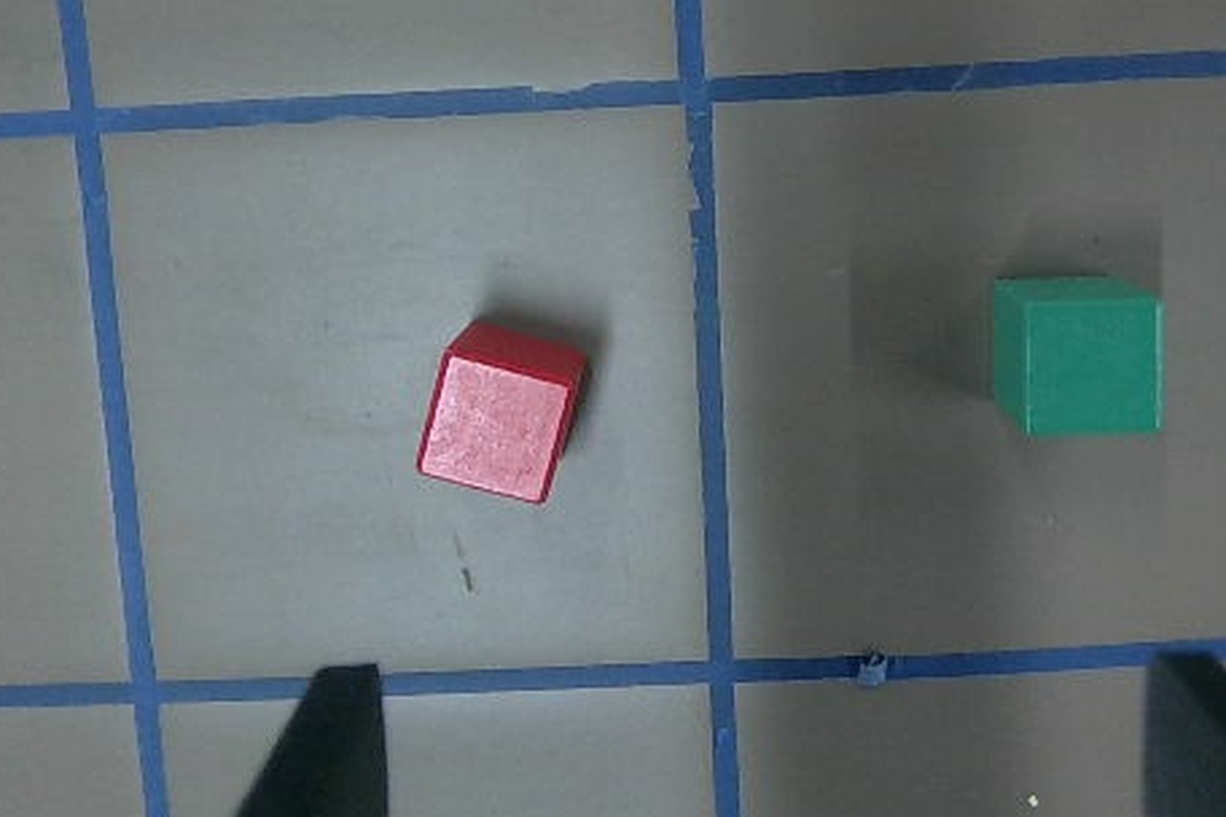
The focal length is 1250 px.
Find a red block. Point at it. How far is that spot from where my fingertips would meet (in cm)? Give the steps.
Where the fingertips would meet: at (754, 685), depth: about 16.0 cm
Red block: at (504, 401), depth: about 45.1 cm
Forward = object depth - fingertip depth = 45.1 - 16.0 = 29.1 cm
Right of the fingertips: about -6.8 cm
Down from the fingertips: about 0.2 cm
Total distance = sqrt(forward^2 + right^2 + down^2) = sqrt(29.1^2 + (-6.8)^2 + 0.2^2) = 29.9 cm
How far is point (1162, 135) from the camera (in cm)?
48.2
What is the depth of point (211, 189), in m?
0.49
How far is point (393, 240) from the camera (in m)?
0.49
